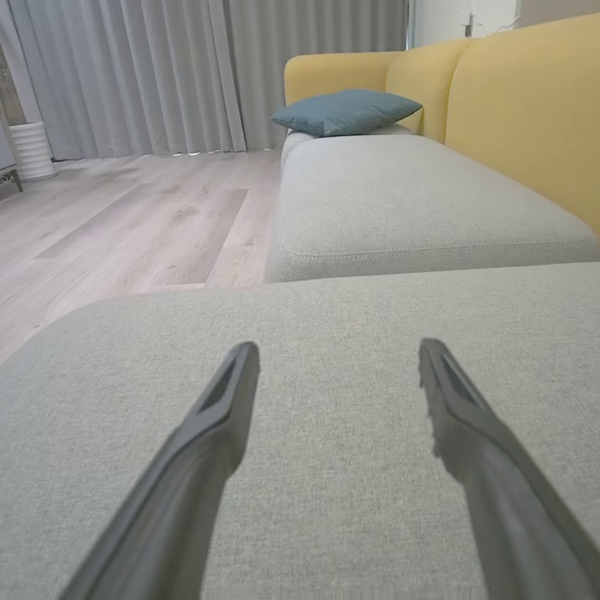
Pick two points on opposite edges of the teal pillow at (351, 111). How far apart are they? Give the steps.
Actual size ≈ 65.5 cm
Edges: (271, 119), (421, 105)
Size in pixels = √((421 - 271)² + (119 - 105)²) = 151 px
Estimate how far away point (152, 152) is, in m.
3.511
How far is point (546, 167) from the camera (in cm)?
87.0
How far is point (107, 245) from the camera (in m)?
1.644
